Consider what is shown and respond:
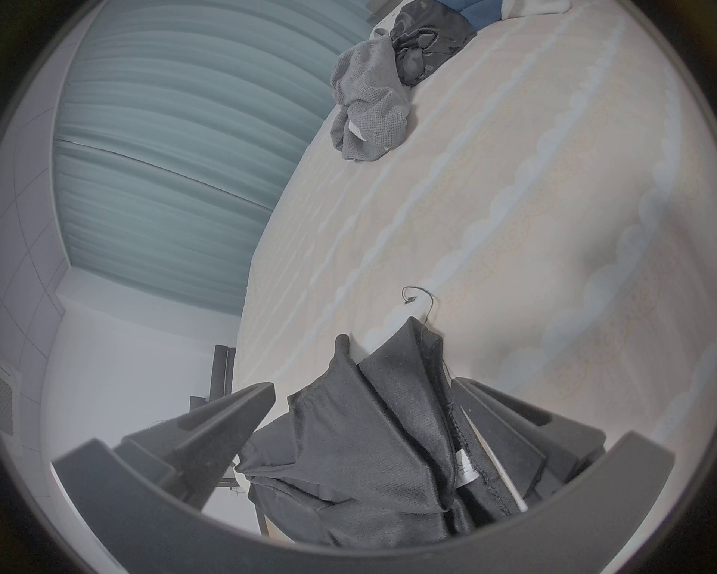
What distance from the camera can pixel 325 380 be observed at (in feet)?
0.64

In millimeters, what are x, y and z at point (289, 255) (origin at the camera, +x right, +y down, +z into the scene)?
(-173, -79, 468)

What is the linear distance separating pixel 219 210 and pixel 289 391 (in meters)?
1.57

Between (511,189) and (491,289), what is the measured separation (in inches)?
2.76

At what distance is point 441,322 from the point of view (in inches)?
4.83

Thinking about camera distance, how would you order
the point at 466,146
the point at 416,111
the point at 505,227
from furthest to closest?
the point at 416,111 > the point at 466,146 > the point at 505,227

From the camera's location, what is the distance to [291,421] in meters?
0.23

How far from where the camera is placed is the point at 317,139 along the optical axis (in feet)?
2.59

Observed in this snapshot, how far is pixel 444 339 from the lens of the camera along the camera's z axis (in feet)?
0.39

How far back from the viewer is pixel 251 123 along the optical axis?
0.89 meters

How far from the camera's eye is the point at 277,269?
52.7cm

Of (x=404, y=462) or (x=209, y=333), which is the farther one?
(x=209, y=333)

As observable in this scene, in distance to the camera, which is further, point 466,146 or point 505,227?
point 466,146

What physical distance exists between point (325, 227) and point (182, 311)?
8.040ft

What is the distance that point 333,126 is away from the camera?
0.32 meters

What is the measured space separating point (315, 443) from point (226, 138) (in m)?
1.56

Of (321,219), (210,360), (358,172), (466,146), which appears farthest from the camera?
(210,360)

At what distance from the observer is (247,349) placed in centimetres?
62.7

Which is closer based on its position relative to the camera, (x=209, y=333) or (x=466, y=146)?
(x=466, y=146)

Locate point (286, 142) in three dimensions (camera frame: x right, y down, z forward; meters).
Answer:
(-0.472, -0.948, 1.051)

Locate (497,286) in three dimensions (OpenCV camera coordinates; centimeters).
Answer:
(8.2, 0.0, 9.9)

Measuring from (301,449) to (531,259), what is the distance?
30.2 cm

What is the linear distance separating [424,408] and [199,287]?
2426mm
